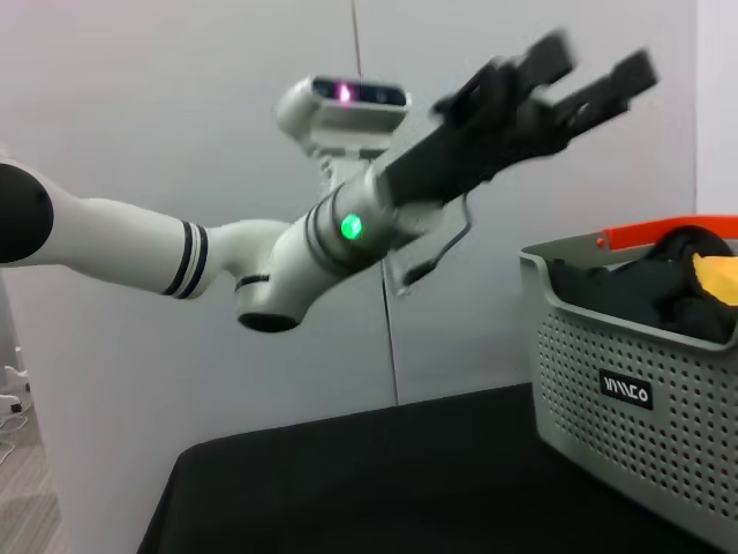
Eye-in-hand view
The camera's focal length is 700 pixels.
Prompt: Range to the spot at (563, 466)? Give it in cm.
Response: 63.3 cm

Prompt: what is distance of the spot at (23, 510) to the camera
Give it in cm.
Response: 180.7 cm

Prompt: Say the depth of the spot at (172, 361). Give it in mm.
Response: 772 mm

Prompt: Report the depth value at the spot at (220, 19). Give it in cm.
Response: 71.5 cm

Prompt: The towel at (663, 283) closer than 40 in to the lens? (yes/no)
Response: yes

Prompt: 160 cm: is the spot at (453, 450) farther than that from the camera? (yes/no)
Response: no

